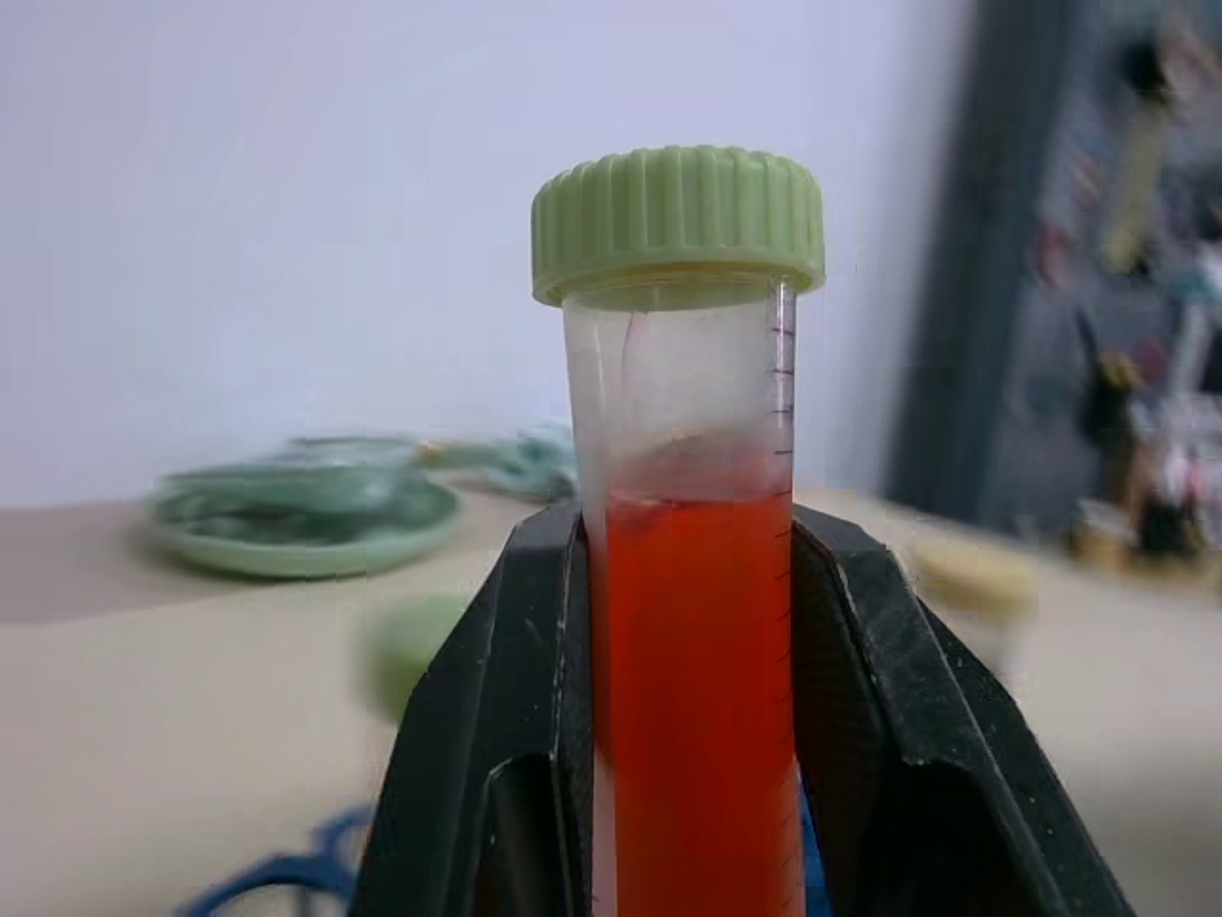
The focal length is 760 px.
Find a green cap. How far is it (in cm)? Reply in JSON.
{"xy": [634, 211], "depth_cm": 7.4}
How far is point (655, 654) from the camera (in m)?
0.080
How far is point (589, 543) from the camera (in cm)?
8.7
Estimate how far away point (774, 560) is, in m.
0.081
